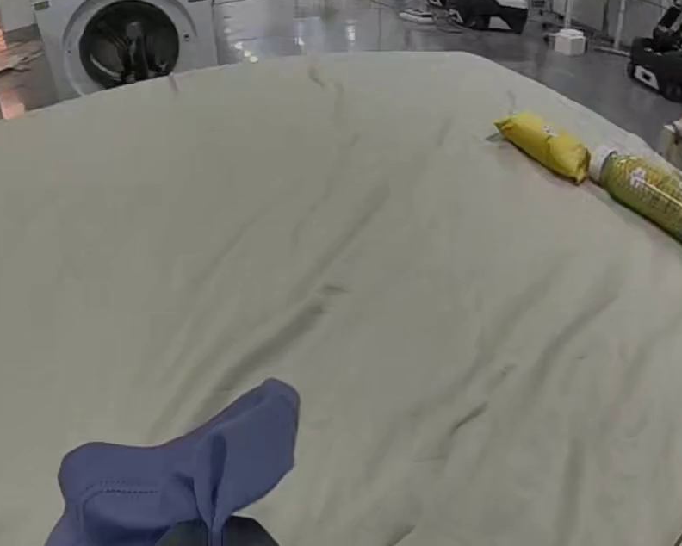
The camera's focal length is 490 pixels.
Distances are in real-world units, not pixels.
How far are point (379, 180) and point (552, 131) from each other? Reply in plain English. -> That's roughly 0.226 m.
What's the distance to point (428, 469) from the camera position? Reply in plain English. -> About 0.230 m from the camera.
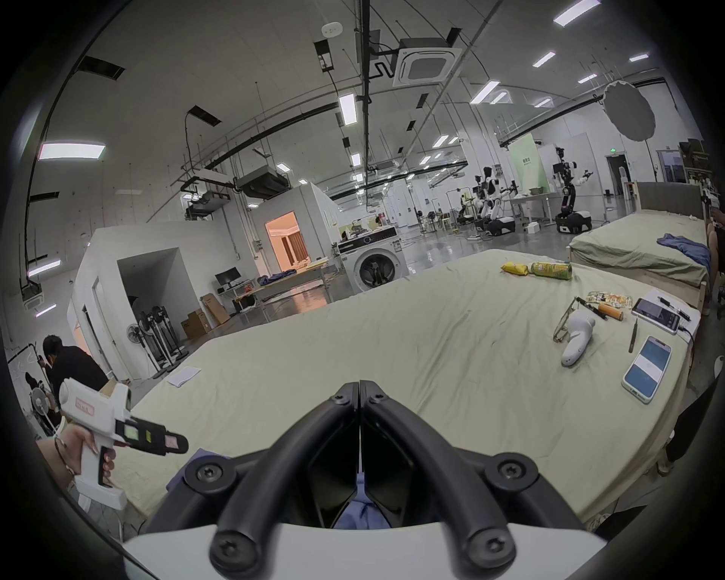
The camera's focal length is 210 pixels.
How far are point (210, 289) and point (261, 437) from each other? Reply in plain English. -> That's roughly 6.032 m.
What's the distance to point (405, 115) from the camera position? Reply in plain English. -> About 6.600 m from the camera.
